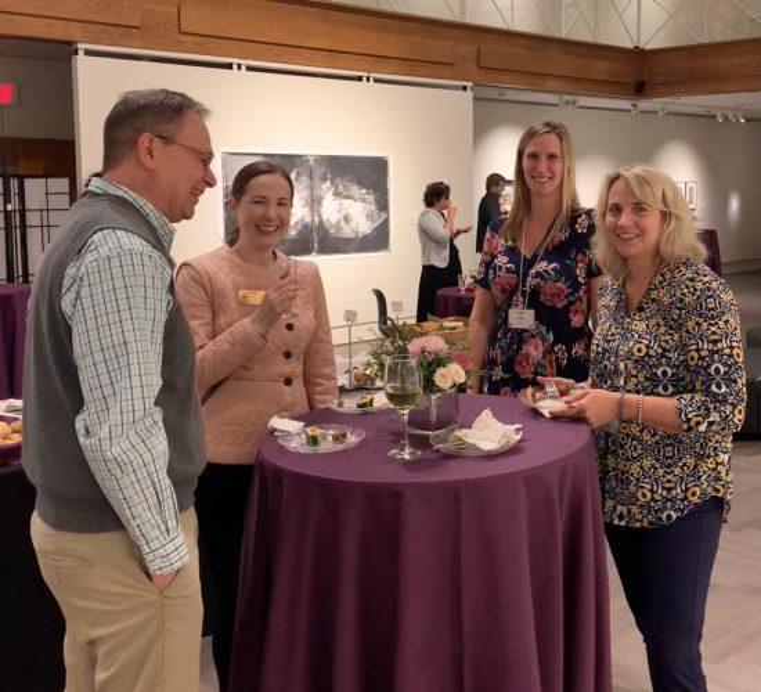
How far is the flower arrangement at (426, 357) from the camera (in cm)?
216.4
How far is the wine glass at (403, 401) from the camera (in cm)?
204.1
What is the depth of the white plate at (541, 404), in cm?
233.5
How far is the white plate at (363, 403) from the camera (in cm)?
254.4
